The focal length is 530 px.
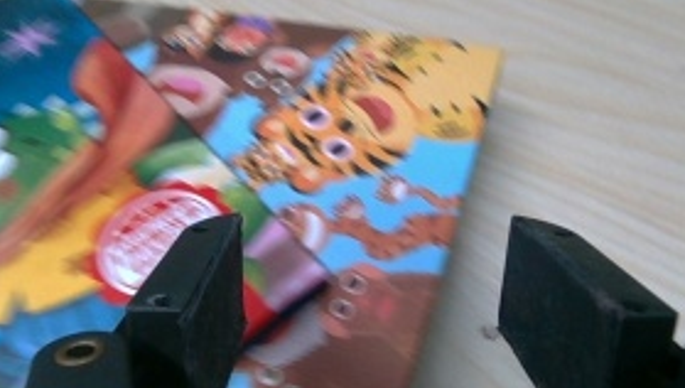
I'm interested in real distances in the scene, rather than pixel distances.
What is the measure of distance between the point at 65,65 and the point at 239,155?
0.077m

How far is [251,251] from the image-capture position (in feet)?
0.408

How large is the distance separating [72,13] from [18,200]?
0.088 m

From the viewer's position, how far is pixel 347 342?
11.7cm

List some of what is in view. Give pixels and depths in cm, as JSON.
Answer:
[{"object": "tiger book", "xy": [379, 151], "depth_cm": 15.0}]

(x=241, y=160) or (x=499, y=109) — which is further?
(x=499, y=109)

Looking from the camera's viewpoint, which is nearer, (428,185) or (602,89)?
(428,185)

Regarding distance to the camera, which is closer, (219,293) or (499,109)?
(219,293)

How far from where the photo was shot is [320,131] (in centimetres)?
15.7

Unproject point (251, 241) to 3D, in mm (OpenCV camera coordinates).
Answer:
(-21, 11, 124)

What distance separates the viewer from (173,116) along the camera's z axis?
0.523 ft

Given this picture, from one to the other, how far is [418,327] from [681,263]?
0.086 m

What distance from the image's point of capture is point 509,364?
0.140 m

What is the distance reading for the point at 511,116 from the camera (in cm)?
19.3

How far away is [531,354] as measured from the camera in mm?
87

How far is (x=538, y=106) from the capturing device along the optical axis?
19.4 cm

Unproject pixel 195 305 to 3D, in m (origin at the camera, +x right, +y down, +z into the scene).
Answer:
(-0.019, 0.014, 0.066)

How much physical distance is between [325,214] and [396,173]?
0.023 meters
